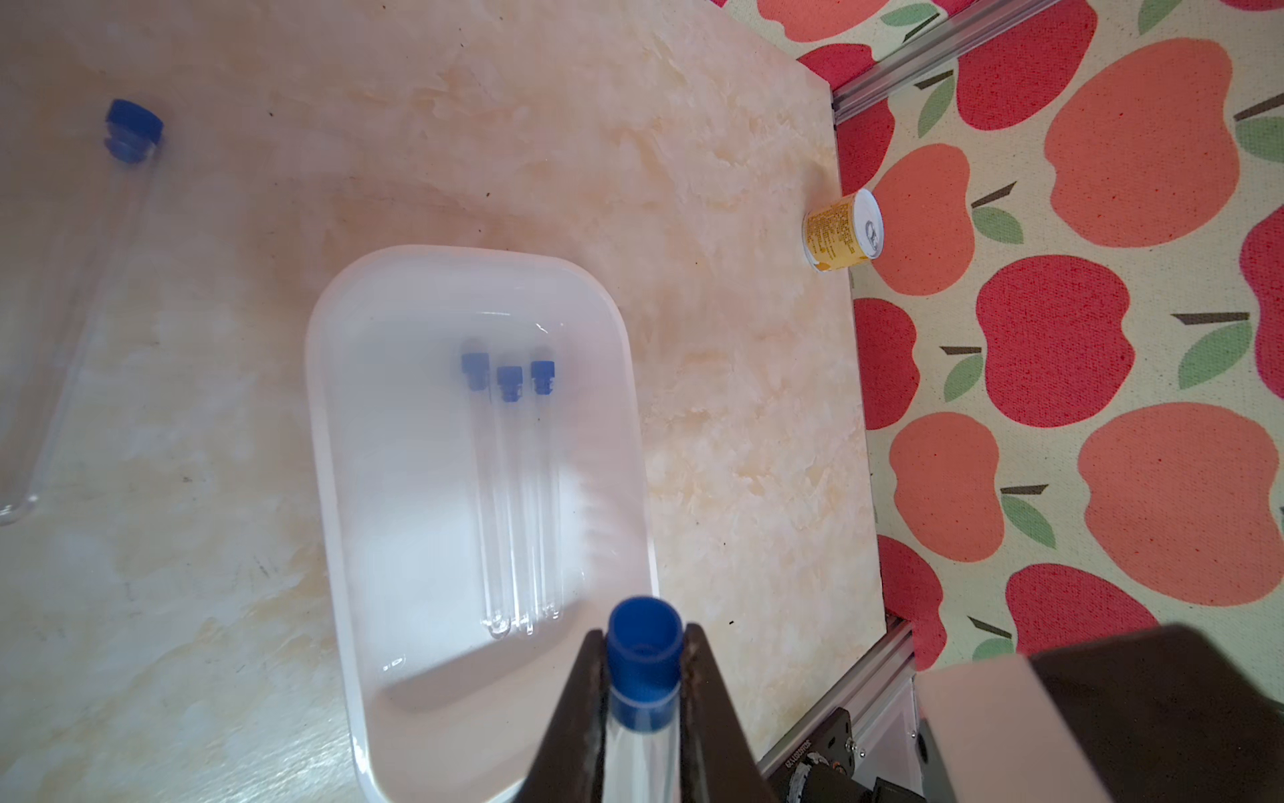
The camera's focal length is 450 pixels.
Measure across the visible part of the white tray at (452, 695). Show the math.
Real span ≈ 16.4 cm
Opposite edges: (324, 536), (645, 501)
Apparent span = √((645 - 324)² + (536 - 501)²) = 323 px
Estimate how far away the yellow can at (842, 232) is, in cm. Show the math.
Real span ≈ 7.1 cm
Opposite edges: (830, 205), (857, 264)
Apparent span = √((857 - 830)² + (264 - 205)²) = 65 px
Distance = focal length × real span / apparent span = 450 × 7.1 / 65 = 49.2 cm
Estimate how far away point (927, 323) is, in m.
0.62
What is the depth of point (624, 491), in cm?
28.5
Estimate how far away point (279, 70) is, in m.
0.23
